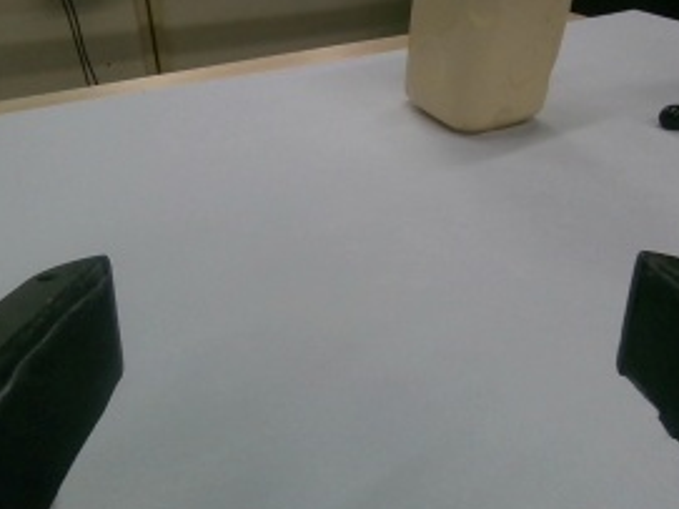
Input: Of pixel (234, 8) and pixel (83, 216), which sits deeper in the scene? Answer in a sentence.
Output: My answer is pixel (234, 8).
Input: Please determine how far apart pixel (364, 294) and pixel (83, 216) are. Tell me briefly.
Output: About 6.2 inches apart.
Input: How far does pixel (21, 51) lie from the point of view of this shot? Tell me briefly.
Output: About 49.4 inches from the camera.
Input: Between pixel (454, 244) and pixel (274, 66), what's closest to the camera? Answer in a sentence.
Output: Pixel (454, 244) is closer.
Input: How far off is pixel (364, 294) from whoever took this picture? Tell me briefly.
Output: Close to 9.6 inches.
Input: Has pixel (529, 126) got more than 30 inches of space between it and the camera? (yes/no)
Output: No
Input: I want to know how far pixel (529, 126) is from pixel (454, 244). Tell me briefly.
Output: Estimated: 6.4 inches.
